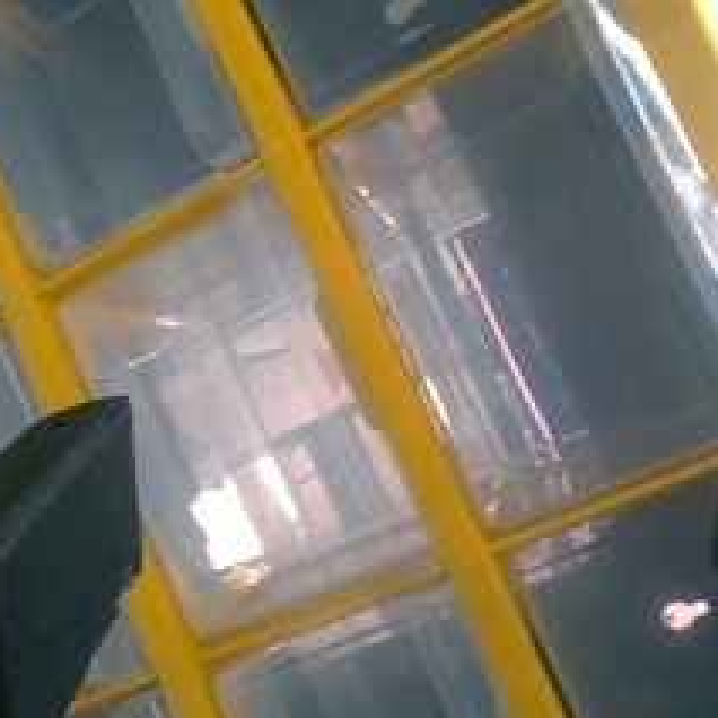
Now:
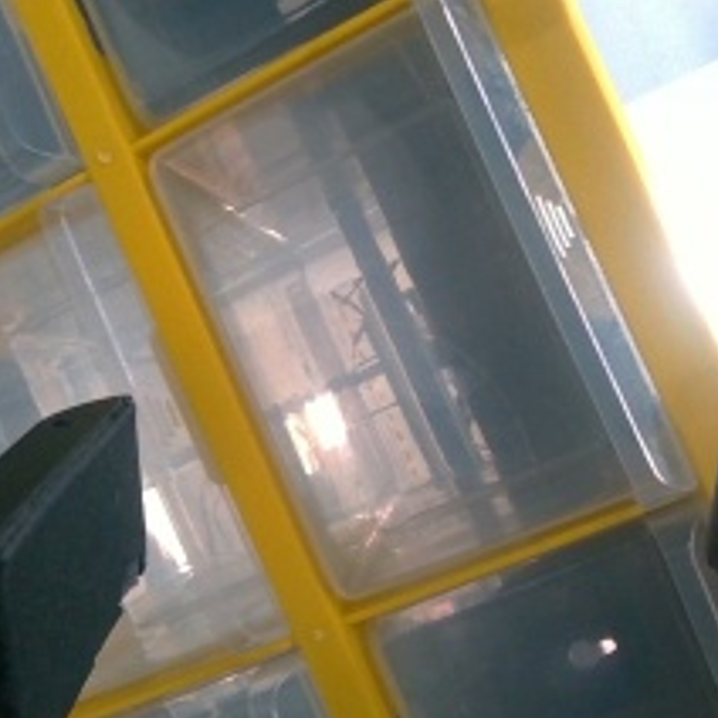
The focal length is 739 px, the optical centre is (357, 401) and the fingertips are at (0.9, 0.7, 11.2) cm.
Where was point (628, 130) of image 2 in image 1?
out of view
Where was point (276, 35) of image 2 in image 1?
[422, 36]
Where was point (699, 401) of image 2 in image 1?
out of view
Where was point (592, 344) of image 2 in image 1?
out of view
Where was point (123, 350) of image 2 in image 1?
[291, 312]
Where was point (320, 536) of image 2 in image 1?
[466, 476]
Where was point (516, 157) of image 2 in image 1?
[656, 133]
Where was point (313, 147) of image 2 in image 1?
[460, 130]
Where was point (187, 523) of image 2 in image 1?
[344, 473]
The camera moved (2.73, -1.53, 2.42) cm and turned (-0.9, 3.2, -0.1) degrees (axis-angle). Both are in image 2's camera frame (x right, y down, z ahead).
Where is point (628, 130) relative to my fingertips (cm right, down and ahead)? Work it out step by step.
In image 1: out of view, so can't triangulate
Depth by eye ≈ 14.8 cm
Right of the camera = (x − centre x) × depth / focal length = (628 − 357) × 14.8 / 739 = 5.4 cm
Down from the camera = (y − centre y) × depth / focal length = (130 − 401) × 14.8 / 739 = -5.4 cm
Offset = (right, down, depth) − fingertips = (5.4, -5.4, 14.8) − (0.9, 0.7, 11.2) = (4.5, -6.1, 3.6) cm
Between the fingers? no
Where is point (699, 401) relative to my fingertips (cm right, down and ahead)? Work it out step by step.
In image 1: out of view, so can't triangulate
Depth by eye ≈ 14.7 cm
Right of the camera = (x − centre x) × depth / focal length = (699 − 357) × 14.7 / 739 = 6.8 cm
Down from the camera = (y − centre y) × depth / focal length = (401 − 401) × 14.7 / 739 = 0.0 cm
Offset = (right, down, depth) − fingertips = (6.8, 0.0, 14.7) − (0.9, 0.7, 11.2) = (5.9, -0.7, 3.5) cm
Between the fingers? no
